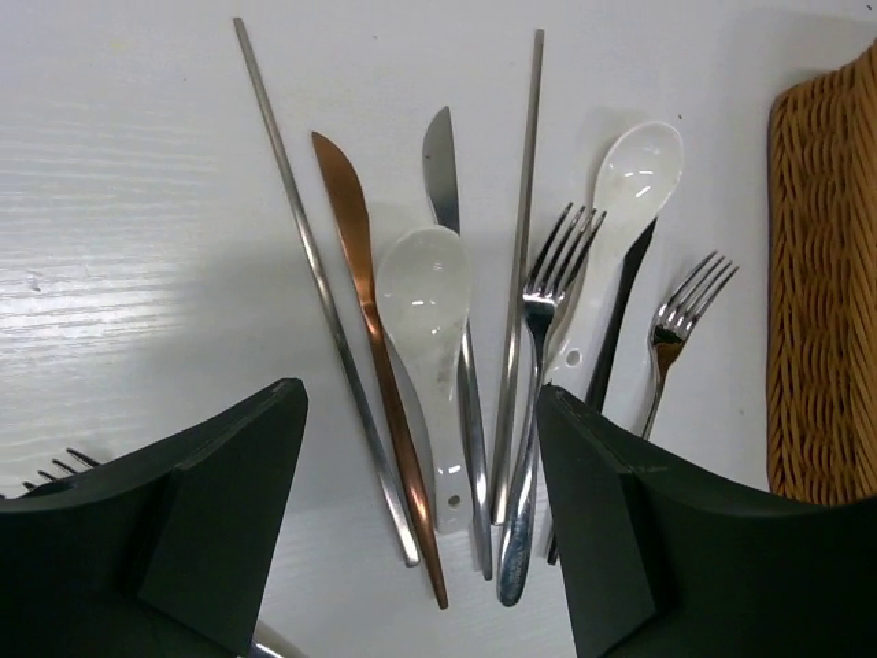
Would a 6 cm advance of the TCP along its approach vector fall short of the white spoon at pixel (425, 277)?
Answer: Yep.
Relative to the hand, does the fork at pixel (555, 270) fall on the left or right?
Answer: Measured against the claw, the fork at pixel (555, 270) lies right.
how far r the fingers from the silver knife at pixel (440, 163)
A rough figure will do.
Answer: Distance from the claw tips to the silver knife at pixel (440, 163) is estimated at 13 cm.
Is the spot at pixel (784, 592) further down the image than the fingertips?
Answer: Yep.
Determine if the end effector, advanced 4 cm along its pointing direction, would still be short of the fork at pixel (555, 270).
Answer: Yep.
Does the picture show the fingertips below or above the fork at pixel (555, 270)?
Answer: In the picture, the fingertips are below the fork at pixel (555, 270).
